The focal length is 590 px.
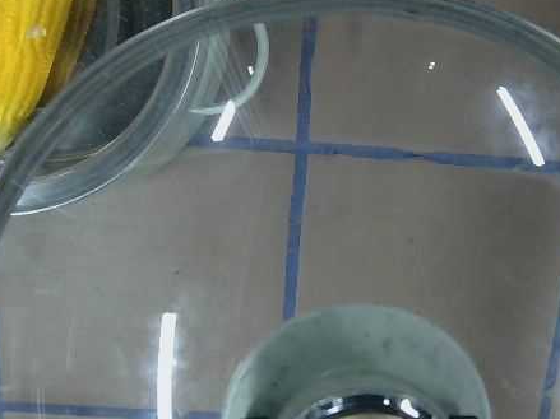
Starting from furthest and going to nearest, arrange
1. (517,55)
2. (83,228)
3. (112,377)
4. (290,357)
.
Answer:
(112,377) → (83,228) → (517,55) → (290,357)

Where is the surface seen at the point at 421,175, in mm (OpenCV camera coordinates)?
(114, -28, 468)

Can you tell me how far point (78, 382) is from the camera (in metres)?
0.44

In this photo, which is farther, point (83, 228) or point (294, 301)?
point (294, 301)

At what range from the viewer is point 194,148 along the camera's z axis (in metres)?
0.46

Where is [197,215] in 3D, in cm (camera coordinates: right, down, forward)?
(-6.5, 0.5, 47.3)

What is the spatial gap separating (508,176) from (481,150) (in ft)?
0.10

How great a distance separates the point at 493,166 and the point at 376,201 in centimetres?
9.8

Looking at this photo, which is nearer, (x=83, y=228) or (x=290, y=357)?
(x=290, y=357)

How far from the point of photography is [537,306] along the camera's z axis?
1.600 feet

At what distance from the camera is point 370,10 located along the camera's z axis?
0.17m

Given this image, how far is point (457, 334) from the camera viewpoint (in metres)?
0.49

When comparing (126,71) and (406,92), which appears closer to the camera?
(126,71)

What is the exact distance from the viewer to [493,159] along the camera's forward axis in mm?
465

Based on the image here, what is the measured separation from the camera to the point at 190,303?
441mm

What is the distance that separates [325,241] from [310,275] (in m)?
0.03

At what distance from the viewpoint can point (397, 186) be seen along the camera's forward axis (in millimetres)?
470

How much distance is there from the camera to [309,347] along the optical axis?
14.6 cm

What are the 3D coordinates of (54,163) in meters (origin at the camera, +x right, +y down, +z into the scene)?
(-0.127, -0.026, 0.343)

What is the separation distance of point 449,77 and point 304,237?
170 mm

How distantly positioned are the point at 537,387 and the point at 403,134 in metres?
0.26

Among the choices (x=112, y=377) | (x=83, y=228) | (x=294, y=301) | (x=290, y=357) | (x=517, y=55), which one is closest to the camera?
(x=290, y=357)

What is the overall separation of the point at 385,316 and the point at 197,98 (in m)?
0.23
